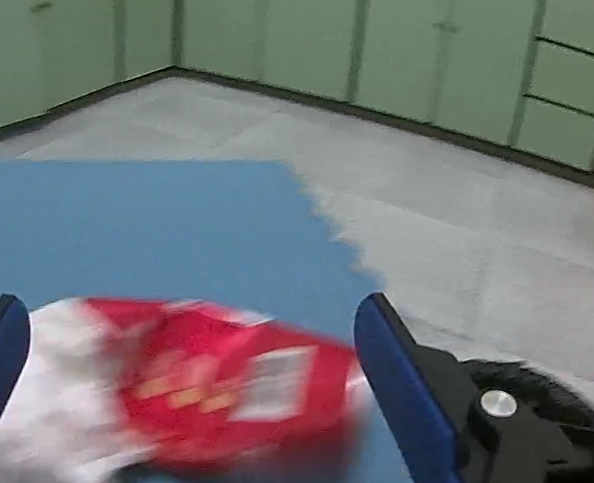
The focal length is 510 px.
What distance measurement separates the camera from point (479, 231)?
147.8 centimetres

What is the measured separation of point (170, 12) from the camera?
7.280 feet

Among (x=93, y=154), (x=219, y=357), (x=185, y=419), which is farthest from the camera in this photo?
(x=93, y=154)

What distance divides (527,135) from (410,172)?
58.2 cm

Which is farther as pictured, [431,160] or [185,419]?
[431,160]

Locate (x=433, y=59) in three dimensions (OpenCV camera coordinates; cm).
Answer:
(57.6, -70.7, 191.5)

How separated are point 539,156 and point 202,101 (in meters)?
1.486

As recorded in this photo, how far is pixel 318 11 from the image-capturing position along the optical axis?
78.97 inches

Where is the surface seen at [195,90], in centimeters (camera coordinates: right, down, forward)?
(-47.4, -71.5, 229.6)

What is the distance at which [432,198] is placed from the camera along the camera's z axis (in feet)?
5.336

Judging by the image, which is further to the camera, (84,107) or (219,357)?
(84,107)

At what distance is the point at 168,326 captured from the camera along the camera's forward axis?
234 mm

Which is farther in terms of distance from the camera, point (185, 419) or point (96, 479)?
point (185, 419)

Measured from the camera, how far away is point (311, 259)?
0.343 m

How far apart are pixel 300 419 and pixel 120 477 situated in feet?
0.269

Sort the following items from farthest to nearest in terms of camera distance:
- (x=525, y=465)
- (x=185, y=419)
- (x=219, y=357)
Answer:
1. (x=219, y=357)
2. (x=185, y=419)
3. (x=525, y=465)

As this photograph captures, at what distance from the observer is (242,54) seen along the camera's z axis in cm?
224.5

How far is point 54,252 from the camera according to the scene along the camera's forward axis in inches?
12.32

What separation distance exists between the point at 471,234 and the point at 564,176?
77.9 cm

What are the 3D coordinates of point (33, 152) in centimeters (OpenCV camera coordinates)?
(-90.5, -29.7, 156.3)

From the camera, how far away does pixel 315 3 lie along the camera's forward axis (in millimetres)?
1993

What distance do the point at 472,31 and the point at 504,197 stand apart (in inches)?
25.87

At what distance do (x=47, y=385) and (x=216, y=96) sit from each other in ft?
7.350
